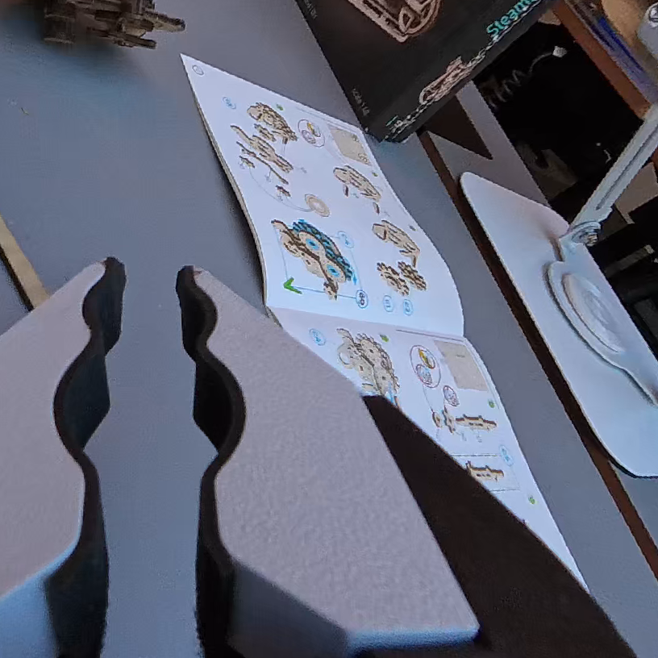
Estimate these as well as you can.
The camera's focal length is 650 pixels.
(1) Report the depth value at pixel column 122, row 646. Report lengths in centimetres. Answer in a sentence.
Solution: The distance from the camera to pixel column 122, row 646 is 15.2 centimetres.
(2) How far would I have to move to get from pixel column 281, row 201 to pixel column 122, row 646 in a straight line, in centimetres? Answer in a sentence.
Solution: Measured in 3D, the distance from pixel column 281, row 201 to pixel column 122, row 646 is 20.3 centimetres.
(3) What depth would a depth sensor at the camera report for pixel column 494, row 604, in centimetres? Answer in a sentence.
Solution: From the viewpoint of this photo, pixel column 494, row 604 is 7.4 centimetres away.
(4) Between pixel column 176, row 339 and pixel column 505, row 99, which is at greater depth? Answer in a sentence.
Solution: Between pixel column 176, row 339 and pixel column 505, row 99, the greater distance from the camera belongs to pixel column 505, row 99.
